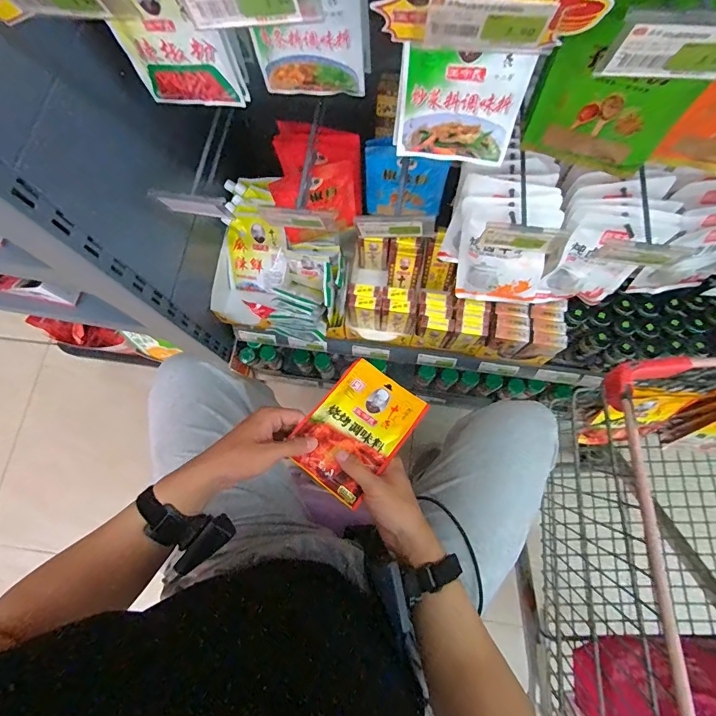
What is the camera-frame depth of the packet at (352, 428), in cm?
51.1
